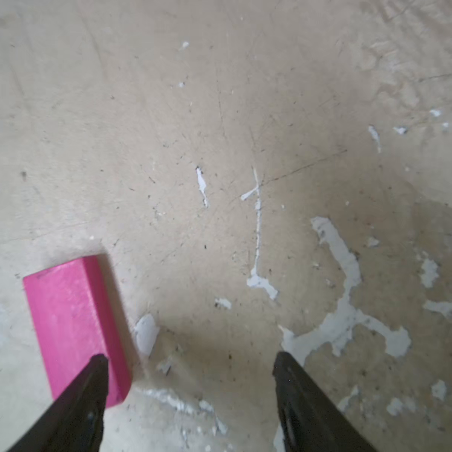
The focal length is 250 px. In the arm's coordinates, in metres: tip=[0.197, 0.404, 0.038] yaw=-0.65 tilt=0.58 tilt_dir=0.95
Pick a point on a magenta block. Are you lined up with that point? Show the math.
Magenta block: at (75, 324)
Where the gripper would land: (188, 344)
Error right in the image ≈ -0.048 m
Error up in the image ≈ 0.011 m
Image right, in the arm's axes = (cos(yaw), sin(yaw)) = (cos(-0.65), sin(-0.65)) = (0.796, -0.605)
Image up, in the arm's axes = (-sin(yaw), cos(yaw)) = (0.605, 0.796)
Move = error right × image right + error up × image up = -0.048 × (0.796, -0.605) + 0.011 × (0.605, 0.796) = (-0.032, 0.038) m
Target = tip + move = (0.197, 0.404) + (-0.032, 0.038) = (0.165, 0.442) m
Distance to move = √((-0.032)² + 0.038²) = 0.050 m
Lined up (within 0.02 m)? 0.050 ≥ 0.02, so no
